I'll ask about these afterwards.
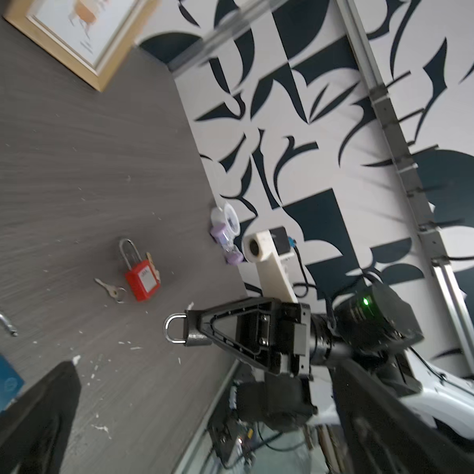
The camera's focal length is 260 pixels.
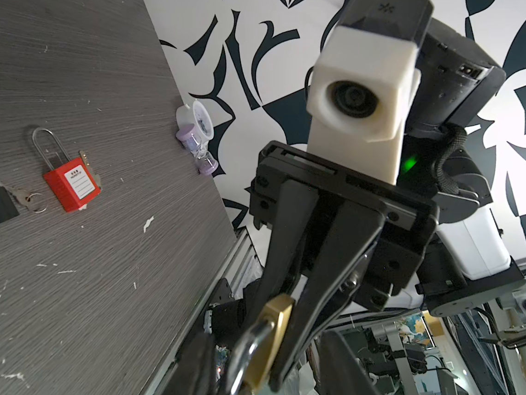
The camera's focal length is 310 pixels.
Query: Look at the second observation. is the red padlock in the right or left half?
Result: left
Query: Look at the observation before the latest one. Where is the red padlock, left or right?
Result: left
